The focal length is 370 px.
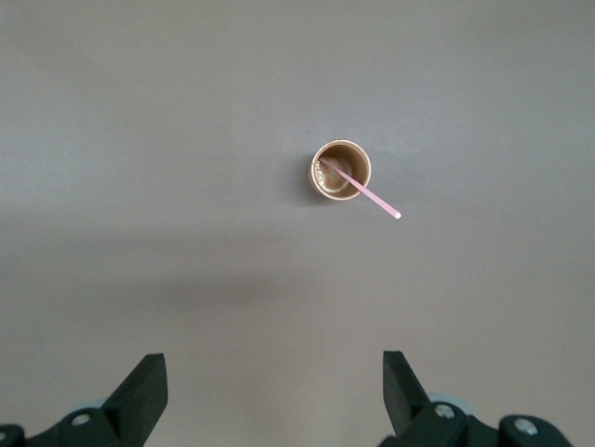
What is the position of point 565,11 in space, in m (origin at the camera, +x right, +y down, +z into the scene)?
(0.432, -0.340, 0.587)

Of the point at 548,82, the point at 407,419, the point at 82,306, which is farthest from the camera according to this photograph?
the point at 82,306

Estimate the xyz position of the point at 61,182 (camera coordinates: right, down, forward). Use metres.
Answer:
(-0.403, -0.070, 0.625)

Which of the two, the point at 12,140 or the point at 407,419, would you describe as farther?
the point at 12,140

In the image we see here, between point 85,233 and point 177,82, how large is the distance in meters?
0.304

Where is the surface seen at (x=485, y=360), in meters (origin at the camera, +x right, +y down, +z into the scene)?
(0.340, 0.247, 0.656)

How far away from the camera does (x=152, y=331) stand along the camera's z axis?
65.5cm

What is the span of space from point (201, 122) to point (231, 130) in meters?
0.052

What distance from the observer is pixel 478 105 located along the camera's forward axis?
605mm

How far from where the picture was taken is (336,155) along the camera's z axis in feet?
1.916

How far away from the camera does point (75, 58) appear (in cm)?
60.2

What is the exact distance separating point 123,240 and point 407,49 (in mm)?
576

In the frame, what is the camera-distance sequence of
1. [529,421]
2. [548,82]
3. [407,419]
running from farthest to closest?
[548,82], [407,419], [529,421]

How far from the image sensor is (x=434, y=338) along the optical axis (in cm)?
65.2

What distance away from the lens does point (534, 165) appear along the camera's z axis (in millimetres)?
615

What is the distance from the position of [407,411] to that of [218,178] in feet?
1.809

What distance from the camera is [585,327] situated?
0.647 m

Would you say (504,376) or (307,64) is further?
(504,376)

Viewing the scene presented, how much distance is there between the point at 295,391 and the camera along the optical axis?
66.6 centimetres

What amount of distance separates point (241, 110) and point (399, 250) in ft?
1.170

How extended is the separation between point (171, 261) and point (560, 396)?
29.16 inches

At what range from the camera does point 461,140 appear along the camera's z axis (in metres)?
0.612

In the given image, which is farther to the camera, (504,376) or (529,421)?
(504,376)
